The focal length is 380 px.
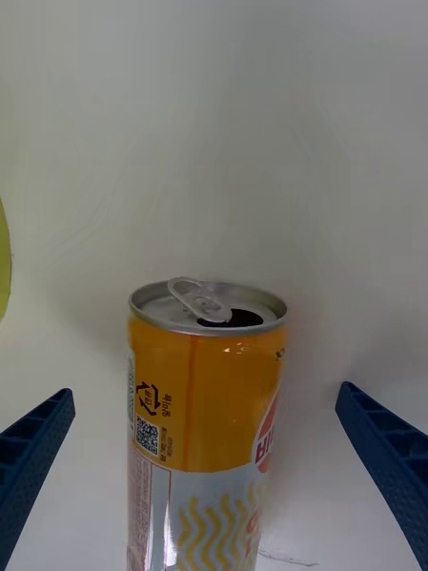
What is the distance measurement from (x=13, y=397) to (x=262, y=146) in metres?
0.198

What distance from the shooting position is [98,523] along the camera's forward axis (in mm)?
212

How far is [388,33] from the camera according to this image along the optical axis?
0.111m

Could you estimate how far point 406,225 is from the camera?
11.9 cm

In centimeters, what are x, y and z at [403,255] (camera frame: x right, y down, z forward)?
(6.1, -1.0, 12.1)

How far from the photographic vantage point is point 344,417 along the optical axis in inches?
5.23

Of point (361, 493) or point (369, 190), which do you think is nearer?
point (369, 190)

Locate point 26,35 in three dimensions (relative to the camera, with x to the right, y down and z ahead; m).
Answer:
(-0.082, -0.109, 0.162)

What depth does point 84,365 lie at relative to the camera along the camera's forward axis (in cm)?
18.9

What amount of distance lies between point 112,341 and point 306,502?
0.362 ft

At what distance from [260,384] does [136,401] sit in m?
0.038

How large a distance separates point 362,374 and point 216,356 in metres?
0.064

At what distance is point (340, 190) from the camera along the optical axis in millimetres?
125

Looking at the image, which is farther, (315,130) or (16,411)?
(16,411)

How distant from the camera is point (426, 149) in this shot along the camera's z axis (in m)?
0.113

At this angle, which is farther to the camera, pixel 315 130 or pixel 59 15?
pixel 59 15

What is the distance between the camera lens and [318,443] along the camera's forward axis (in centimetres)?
14.7

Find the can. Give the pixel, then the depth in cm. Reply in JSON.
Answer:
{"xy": [207, 430], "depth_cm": 10.6}
